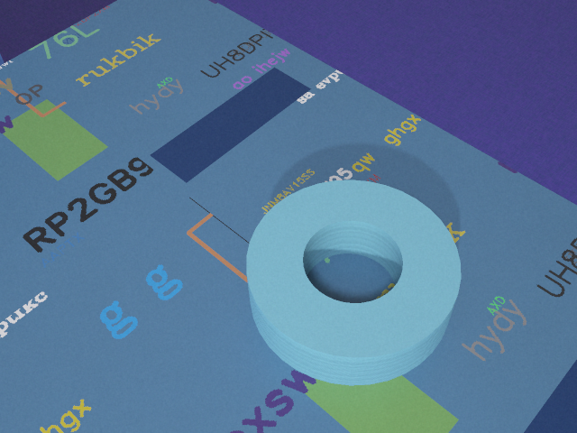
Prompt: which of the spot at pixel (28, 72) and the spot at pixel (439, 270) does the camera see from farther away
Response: spot at pixel (28, 72)

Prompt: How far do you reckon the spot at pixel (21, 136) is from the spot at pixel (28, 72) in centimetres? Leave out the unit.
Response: 4.2

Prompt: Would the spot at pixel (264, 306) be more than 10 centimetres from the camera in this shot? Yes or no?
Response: Yes

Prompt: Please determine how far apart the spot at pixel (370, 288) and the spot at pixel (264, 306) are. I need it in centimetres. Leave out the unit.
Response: 4.4

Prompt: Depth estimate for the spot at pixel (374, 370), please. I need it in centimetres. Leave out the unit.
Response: 20.2

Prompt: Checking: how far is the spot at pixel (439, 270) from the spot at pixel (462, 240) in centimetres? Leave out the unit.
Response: 3.5

